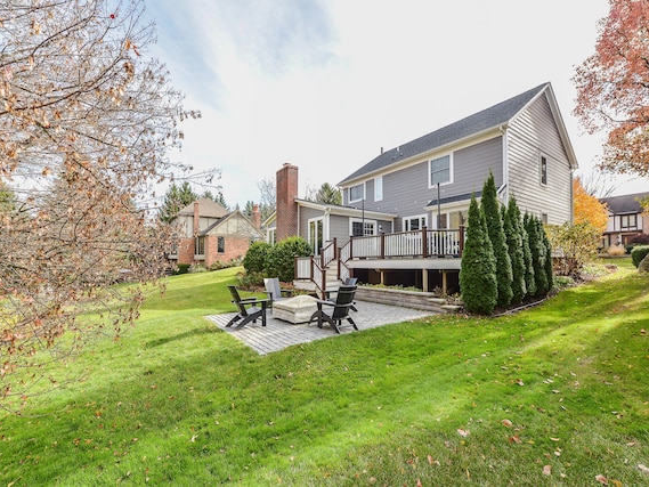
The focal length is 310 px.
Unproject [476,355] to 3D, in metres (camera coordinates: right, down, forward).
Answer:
(2.67, 1.96, 5.27)

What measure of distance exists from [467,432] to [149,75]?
241 inches

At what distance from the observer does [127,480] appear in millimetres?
2836

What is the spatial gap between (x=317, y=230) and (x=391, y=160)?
6.32m

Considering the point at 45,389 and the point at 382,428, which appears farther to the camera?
the point at 45,389

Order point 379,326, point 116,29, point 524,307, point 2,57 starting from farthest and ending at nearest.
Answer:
point 524,307 → point 379,326 → point 116,29 → point 2,57

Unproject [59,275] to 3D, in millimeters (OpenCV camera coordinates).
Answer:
(-2974, 362, 3643)

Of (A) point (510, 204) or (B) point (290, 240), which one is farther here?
(B) point (290, 240)

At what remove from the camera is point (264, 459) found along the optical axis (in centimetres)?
297

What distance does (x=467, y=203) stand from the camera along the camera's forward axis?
12.5 meters

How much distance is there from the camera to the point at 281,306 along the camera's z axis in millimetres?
8345

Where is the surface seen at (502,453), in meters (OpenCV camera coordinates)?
(1.66, 1.95, 2.78)

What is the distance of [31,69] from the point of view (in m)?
3.20

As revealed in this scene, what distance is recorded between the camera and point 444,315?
836 centimetres

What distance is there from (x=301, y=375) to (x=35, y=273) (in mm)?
3463

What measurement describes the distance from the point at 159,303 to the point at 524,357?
14.0 metres

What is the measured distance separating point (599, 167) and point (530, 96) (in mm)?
4381

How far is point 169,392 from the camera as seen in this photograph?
14.8ft

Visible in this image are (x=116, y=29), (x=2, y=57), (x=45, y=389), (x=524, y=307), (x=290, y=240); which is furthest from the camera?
(x=290, y=240)

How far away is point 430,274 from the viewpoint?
12.0 m

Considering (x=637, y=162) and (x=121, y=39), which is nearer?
(x=121, y=39)

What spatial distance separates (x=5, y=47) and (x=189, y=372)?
466 cm

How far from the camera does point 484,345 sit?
5788 millimetres
